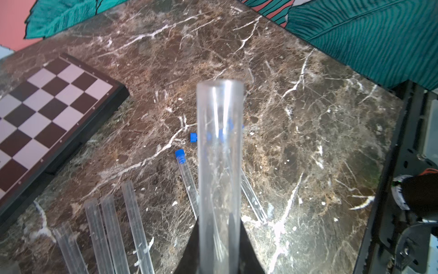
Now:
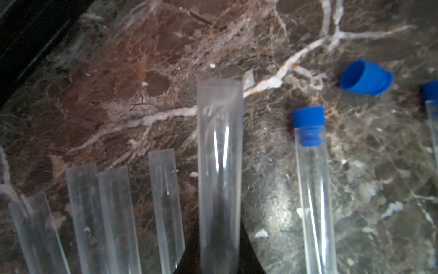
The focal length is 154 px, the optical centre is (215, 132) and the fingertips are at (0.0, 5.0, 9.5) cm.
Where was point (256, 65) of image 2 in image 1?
[161, 141]
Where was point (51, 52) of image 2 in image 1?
[72, 159]
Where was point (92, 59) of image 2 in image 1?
[93, 156]
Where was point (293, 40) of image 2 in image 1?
[172, 131]
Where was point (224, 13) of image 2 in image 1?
[146, 128]
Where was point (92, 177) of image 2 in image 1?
[95, 205]
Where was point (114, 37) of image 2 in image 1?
[102, 146]
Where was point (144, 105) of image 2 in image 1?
[117, 168]
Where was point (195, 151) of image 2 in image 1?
[142, 179]
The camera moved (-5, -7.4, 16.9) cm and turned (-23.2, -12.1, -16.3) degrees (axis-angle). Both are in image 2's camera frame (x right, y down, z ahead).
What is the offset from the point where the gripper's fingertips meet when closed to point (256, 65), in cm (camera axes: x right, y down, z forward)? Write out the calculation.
Match in image 1: (161, 141)
Lens distortion: small
Corrected for the turn = (161, 141) rotated by (23.2, 12.1, 16.3) degrees = (202, 66)
Disparity in x = 202 - 256 = -54 px
Pixels from centre = 202 - 215 = -13 px
Depth = (focal length * move right - pixels from centre * move ahead) / disparity = (154 * (-5) - (-13) * 16.9) / (-54) = (-770 - (-219.7)) / (-54) = -550.3 / (-54) = 10.2 cm
Right of the camera: about 2.8 cm
Down from the camera: about -4.2 cm
Offset = (right, down, depth) - fingertips = (2.8, -4.2, 10.2) - (0.0, 5.0, 9.5) = (2.8, -9.2, 0.7) cm
If I closed now, would that point be between the fingertips? no
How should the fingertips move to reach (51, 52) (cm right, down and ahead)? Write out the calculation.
Match in image 1: (72, 159)
Lens distortion: small
Corrected for the turn = (72, 159) rotated by (23.2, 12.1, 16.3) degrees = (124, 63)
Disparity in x = 124 - 51 = 73 px
Pixels from centre = 124 - 215 = -91 px
Depth = (focal length * move right - pixels from centre * move ahead) / disparity = (154 * (-5) - (-91) * 16.9) / 73 = (-770 - (-1537.9)) / 73 = 767.9 / 73 = 10.5 cm
Right of the camera: about -11.2 cm
Down from the camera: about -5.2 cm
Offset = (right, down, depth) - fingertips = (-11.2, -5.2, 10.5) - (0.0, 5.0, 9.5) = (-11.2, -10.2, 1.0) cm
If I closed now, would that point be between the fingertips? no
